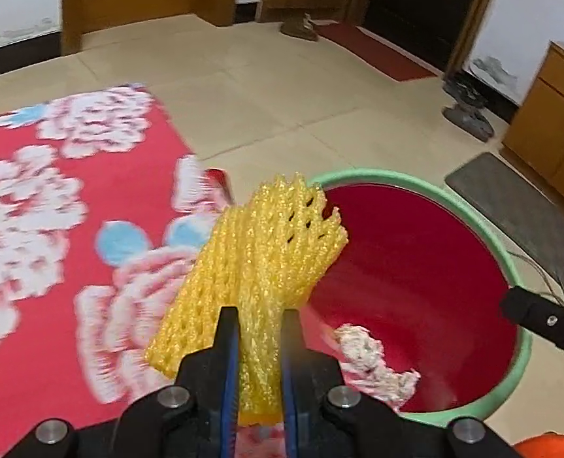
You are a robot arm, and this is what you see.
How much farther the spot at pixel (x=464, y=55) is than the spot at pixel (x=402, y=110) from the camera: 31 centimeters.
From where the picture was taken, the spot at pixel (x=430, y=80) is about 211 centimeters away.
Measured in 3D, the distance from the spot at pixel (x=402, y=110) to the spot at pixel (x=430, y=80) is 60 centimeters.
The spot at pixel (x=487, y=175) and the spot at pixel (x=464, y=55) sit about 99 centimeters from each other.
